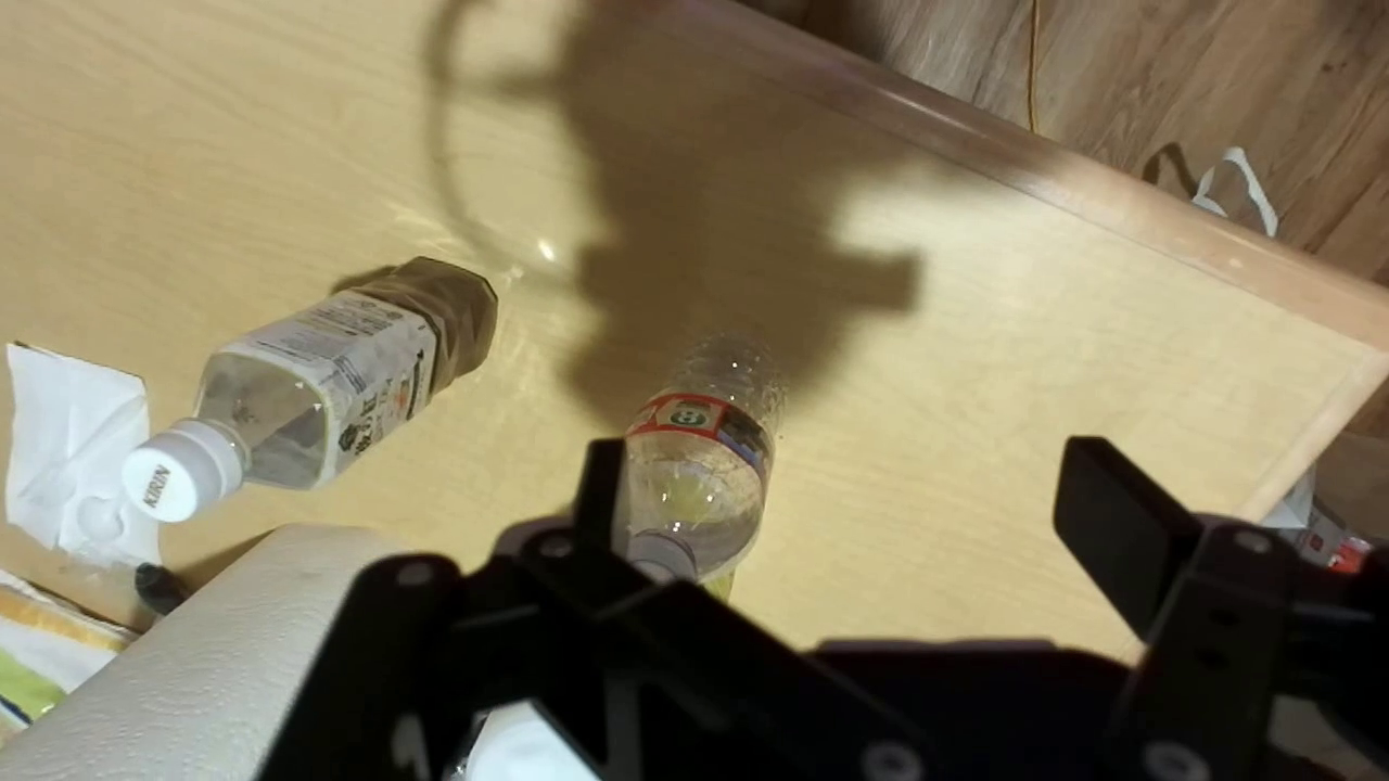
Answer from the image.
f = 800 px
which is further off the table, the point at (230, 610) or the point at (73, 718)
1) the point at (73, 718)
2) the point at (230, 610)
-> 1
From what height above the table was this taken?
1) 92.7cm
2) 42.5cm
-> 2
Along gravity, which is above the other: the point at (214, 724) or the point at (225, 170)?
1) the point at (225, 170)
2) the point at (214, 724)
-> 2
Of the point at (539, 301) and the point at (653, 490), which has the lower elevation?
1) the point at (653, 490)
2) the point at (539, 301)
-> 2
